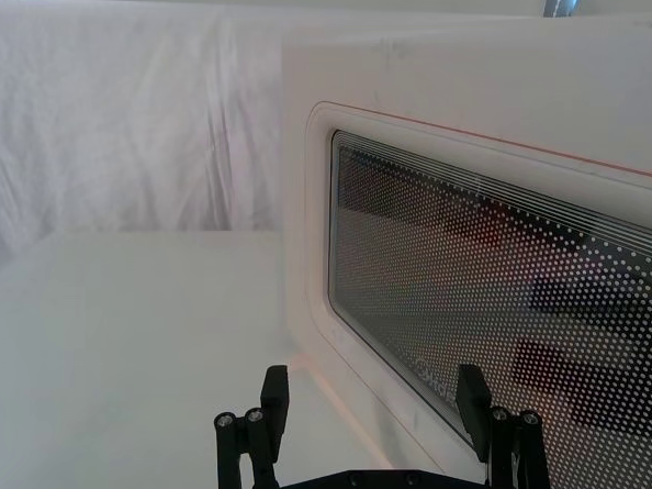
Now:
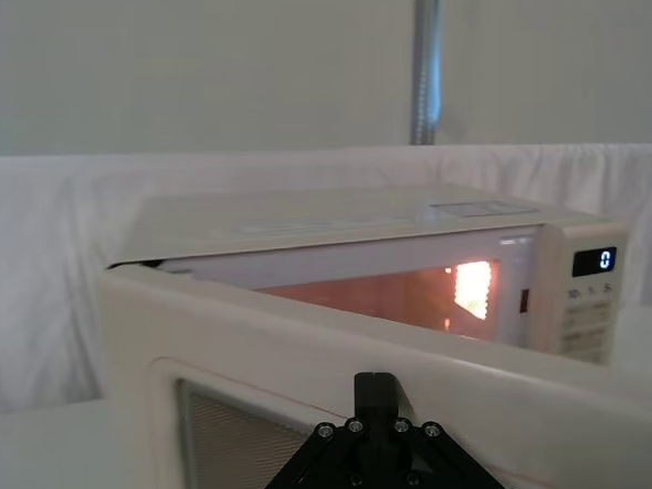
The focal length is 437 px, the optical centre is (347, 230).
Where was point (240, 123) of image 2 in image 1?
out of view
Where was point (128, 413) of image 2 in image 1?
[302, 163]
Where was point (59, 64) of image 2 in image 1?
out of view
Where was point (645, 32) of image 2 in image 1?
out of view
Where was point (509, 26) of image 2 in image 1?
out of view
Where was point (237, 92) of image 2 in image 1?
out of view
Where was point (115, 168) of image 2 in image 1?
[256, 18]
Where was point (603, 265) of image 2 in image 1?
out of view
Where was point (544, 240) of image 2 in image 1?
out of view
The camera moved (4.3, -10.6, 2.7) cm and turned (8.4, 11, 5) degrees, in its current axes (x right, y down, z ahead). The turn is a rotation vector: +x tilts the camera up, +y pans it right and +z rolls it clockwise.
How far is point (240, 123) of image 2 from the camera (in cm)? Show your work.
Same point in image 1: out of view, so can't triangulate
Estimated depth ≈ 83.5 cm
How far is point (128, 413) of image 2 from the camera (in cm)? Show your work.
Same point in image 1: (302, 163)
Lens distortion: small
Corrected for the turn = (302, 163) rotated by (-8.4, -11, -5) degrees = (212, 234)
Shift in y = 234 - 413 = -179 px
Pixels from centre = 234 - 230 = 4 px
Depth = (focal length * move down - pixels from centre * move ahead) / shift = (437 * (-10.6) - 4 * 2.7) / (-179) = (-4632.2 - 10.8) / (-179) = -4643 / (-179) = 25.9 cm
